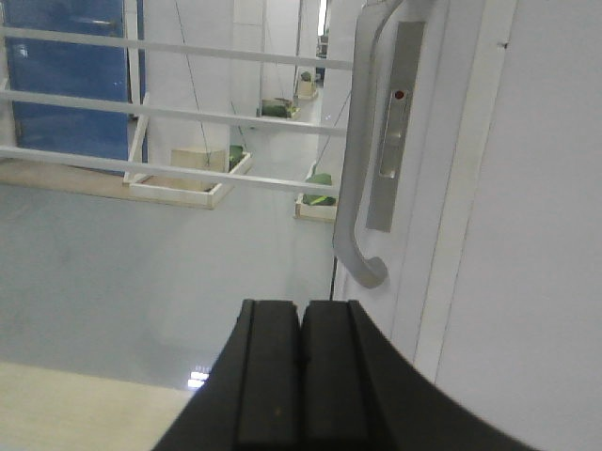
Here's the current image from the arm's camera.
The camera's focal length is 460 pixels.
deeper object, the point at (416, 216) vs the point at (343, 348) = point at (416, 216)
depth of the curved silver-grey handle at (350, 188) (centimeters) = 46.3
nearer the camera, the narrow grey lock plate at (388, 132) or the point at (544, 352) = narrow grey lock plate at (388, 132)
line length the narrow grey lock plate at (388, 132) to the point at (505, 374) (centimeters) = 34.8
the point at (505, 374) observed depth (centimeters) = 58.2
the point at (538, 316) depth from viewpoint (centimeters) = 55.2
distance from camera to the point at (555, 70) (centimeters) = 46.2
